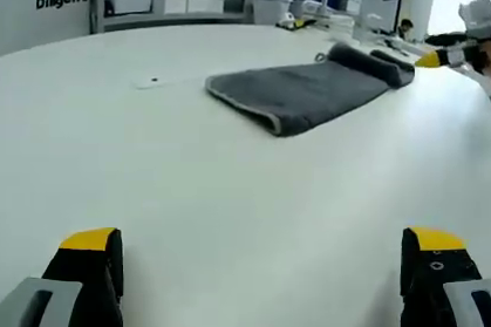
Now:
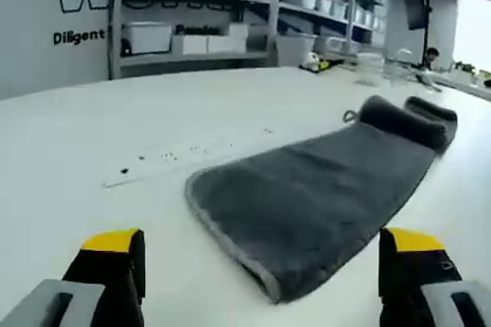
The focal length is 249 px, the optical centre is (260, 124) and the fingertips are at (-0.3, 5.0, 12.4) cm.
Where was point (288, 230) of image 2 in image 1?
[279, 103]
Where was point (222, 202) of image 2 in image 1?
[233, 89]
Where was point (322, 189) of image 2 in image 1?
[301, 89]
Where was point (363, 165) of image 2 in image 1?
[331, 82]
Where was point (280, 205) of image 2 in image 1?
[273, 92]
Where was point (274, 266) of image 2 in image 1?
[275, 112]
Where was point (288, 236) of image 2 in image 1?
[280, 104]
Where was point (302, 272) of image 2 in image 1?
[294, 117]
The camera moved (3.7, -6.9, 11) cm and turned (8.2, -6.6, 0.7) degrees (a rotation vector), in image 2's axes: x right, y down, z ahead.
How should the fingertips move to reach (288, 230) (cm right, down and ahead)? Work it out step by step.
Same point in image 1: (279, 103)
Lens distortion: too large to triangulate
Estimated depth ≈ 18.4 cm
Right of the camera ≈ 2.2 cm
Down from the camera ≈ 8.5 cm
Offset = (right, down, depth) − fingertips = (2.2, 8.5, 18.4) − (-0.3, 5.0, 12.4) = (2.5, 3.5, 6.0) cm
Would closing now pinch that exact spot? no
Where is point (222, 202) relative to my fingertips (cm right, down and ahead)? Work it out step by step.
Same point in image 1: (233, 89)
Lens distortion: small
Corrected for the turn = (233, 89) rotated by (-8.2, 6.6, -0.7) degrees = (262, 125)
Shift in y = 125 − 202 = -77 px
Pixels from centre = 125 − 124 = 1 px
Depth = (focal length × move down − pixels from centre × move ahead) / shift = (249 × (-6.9) − 1 × 11) / (-77) = (-1718.1 − 11) / (-77) = -1729.1 / (-77) = 22.5 cm
Right of the camera ≈ -3.7 cm
Down from the camera ≈ 7.4 cm
Offset = (right, down, depth) − fingertips = (-3.7, 7.4, 22.5) − (-0.3, 5.0, 12.4) = (-3.4, 2.4, 10.1) cm
Would closing now pinch that exact spot? no
